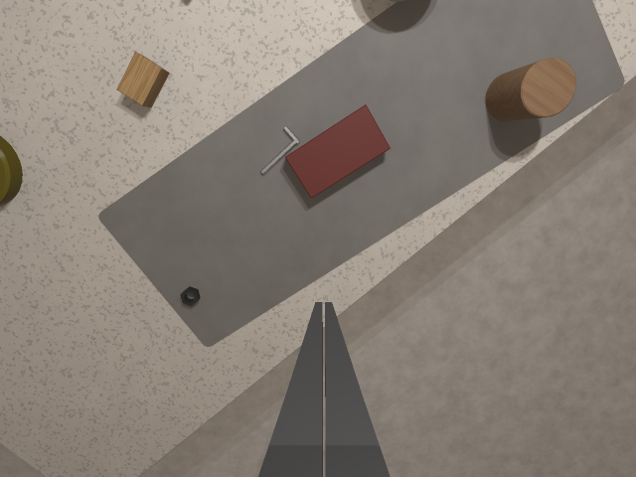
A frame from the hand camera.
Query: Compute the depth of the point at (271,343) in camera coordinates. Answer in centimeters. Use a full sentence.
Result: The point at (271,343) lies at roughly 48.0 cm from the camera.
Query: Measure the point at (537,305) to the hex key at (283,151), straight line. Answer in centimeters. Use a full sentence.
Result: The vector from the point at (537,305) to the hex key at (283,151) has a length of 133.3 cm.
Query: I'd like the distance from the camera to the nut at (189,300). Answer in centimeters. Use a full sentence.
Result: The distance from the camera to the nut at (189,300) is 45.6 cm.
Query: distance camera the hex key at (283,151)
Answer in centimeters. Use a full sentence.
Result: The hex key at (283,151) lies at roughly 41.5 cm from the camera.
